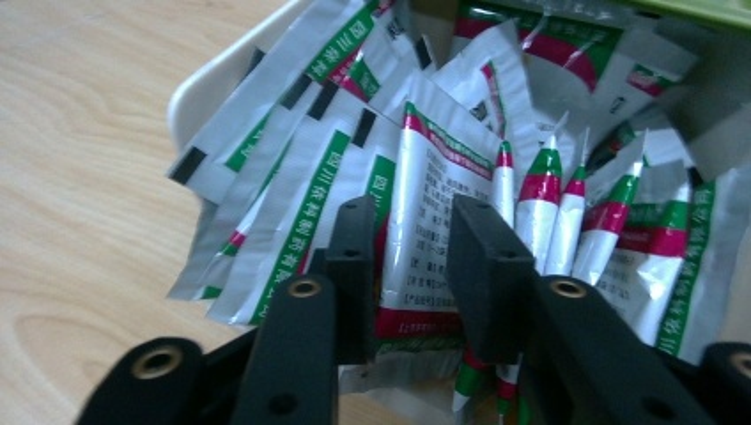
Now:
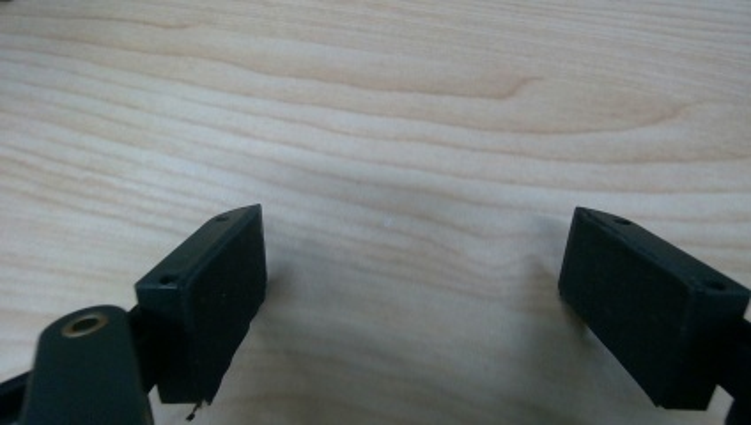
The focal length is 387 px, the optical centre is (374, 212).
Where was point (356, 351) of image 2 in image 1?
out of view
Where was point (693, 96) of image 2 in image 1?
out of view
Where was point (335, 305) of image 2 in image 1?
out of view
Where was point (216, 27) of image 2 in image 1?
out of view
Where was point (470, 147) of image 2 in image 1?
out of view
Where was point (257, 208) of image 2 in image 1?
on the gripper
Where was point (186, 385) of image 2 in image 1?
on the gripper
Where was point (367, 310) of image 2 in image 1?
out of view
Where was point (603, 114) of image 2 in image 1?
out of view
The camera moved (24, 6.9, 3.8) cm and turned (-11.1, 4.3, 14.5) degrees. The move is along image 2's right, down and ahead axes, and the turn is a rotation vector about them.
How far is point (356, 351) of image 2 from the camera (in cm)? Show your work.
In image 1: out of view, so can't triangulate
Estimated depth: about 9.4 cm
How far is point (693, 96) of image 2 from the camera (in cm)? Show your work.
In image 1: out of view, so can't triangulate
Estimated depth: about 13.2 cm
